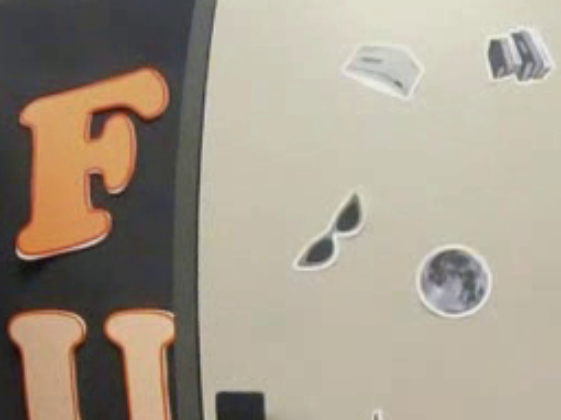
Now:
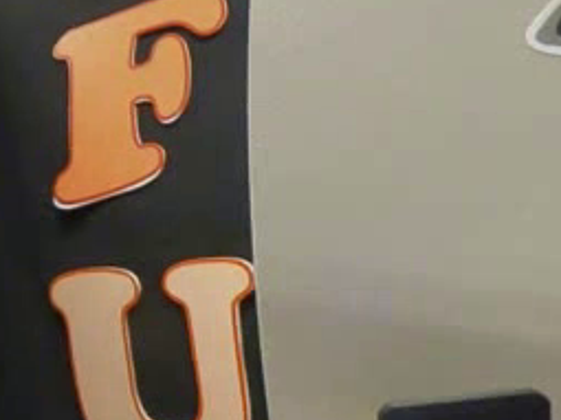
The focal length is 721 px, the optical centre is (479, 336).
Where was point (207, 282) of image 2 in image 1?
[141, 329]
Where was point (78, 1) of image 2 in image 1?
[42, 70]
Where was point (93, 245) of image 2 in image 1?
[48, 291]
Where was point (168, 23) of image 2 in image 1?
[117, 104]
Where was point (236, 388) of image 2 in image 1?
[160, 416]
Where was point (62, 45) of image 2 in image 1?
[28, 113]
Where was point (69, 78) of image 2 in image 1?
[33, 143]
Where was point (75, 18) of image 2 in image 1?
[40, 89]
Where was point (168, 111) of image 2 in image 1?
[115, 182]
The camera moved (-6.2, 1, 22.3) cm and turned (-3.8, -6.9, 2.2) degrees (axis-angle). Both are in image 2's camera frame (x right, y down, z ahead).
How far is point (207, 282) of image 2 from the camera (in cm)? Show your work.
Match in image 1: (141, 329)
Lens distortion: too large to triangulate
Depth by eye ≈ 78.3 cm
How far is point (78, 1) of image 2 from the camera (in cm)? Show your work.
Match in image 1: (42, 70)
Lens distortion: too large to triangulate
Depth by eye ≈ 77.5 cm
